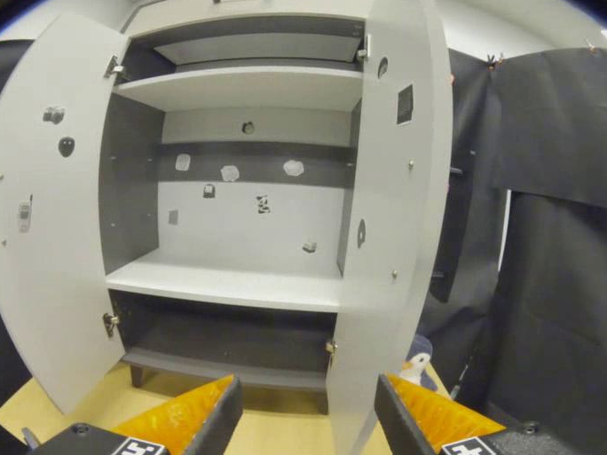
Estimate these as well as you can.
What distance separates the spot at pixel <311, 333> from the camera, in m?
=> Approximately 0.728m.
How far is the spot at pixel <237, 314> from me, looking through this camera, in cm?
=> Approximately 77.9cm.
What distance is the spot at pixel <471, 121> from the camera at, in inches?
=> Approximately 35.2in.
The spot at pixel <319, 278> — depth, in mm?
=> Approximately 610mm.
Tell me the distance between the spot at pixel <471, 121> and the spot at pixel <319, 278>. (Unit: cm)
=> Approximately 91.7cm.
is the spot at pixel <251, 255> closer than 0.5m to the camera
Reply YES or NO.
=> NO.
